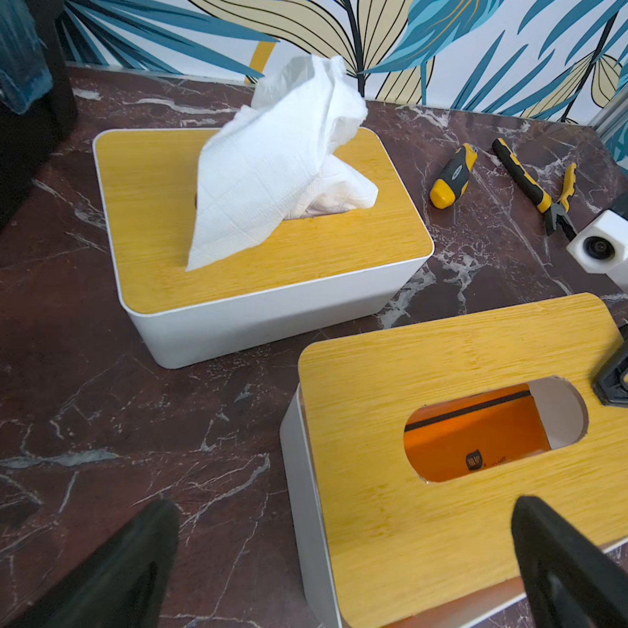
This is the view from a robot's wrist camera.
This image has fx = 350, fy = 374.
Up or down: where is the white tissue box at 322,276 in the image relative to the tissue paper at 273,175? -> Down
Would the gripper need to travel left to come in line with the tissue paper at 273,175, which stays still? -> Yep
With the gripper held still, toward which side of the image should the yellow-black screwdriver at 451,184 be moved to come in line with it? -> Left
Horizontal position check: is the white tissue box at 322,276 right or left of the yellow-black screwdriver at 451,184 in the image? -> Left
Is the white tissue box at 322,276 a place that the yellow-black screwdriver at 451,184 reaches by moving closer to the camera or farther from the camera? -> Closer
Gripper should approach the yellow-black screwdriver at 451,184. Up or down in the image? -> Up
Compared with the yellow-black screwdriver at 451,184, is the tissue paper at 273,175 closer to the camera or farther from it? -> Closer
